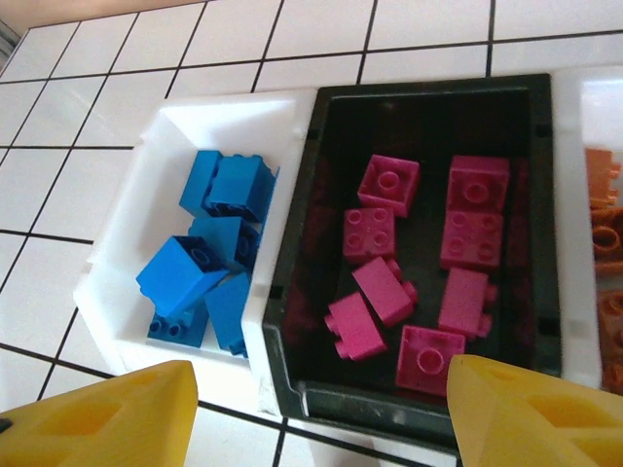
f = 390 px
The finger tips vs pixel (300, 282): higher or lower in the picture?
In the picture, the finger tips appear lower than pixel (300, 282).

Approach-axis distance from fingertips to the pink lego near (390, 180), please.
About 173 mm.

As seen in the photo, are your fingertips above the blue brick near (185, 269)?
No.

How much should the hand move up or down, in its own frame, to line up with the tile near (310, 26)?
The up/down offset of the tile near (310, 26) from the tool axis, in the gripper frame, is 90 mm up.

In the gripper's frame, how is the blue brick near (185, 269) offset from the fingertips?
It's 76 mm left, 44 mm down and 123 mm forward.

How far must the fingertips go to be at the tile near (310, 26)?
I'd put it at 360 mm.

